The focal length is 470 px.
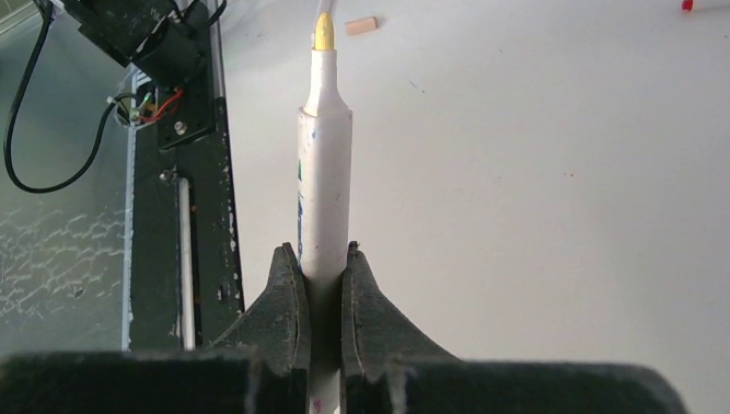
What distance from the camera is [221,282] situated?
0.414 m

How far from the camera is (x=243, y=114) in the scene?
1.578ft

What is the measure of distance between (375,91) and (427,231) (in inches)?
5.77

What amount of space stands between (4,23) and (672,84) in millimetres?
945

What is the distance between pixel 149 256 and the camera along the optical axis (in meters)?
0.449

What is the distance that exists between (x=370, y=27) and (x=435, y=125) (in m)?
0.135

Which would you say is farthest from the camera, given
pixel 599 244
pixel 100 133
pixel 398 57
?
pixel 100 133

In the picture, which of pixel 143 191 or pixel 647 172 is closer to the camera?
pixel 647 172

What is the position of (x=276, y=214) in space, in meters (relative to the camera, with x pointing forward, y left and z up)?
(0.421, 0.080, -0.006)

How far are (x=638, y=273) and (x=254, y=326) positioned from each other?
0.984 feet

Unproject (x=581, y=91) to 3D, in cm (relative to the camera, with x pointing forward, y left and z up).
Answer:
(37.0, -16.5, 8.8)

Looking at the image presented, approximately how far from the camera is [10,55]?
700 mm

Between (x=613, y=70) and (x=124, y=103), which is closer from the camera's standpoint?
(x=613, y=70)

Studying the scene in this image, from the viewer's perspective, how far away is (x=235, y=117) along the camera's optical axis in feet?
1.586

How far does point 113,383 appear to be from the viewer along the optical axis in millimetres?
32

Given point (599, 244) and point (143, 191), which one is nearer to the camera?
point (599, 244)

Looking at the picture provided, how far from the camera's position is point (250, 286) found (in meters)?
0.403

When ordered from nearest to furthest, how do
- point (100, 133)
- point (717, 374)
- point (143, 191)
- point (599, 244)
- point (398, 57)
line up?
point (717, 374) → point (599, 244) → point (398, 57) → point (143, 191) → point (100, 133)

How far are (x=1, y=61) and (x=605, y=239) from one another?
867mm

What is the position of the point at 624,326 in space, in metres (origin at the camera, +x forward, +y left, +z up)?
(0.303, -0.161, -0.075)

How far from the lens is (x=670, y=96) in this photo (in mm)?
347

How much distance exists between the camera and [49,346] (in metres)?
0.450

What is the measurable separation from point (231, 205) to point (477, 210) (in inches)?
8.97
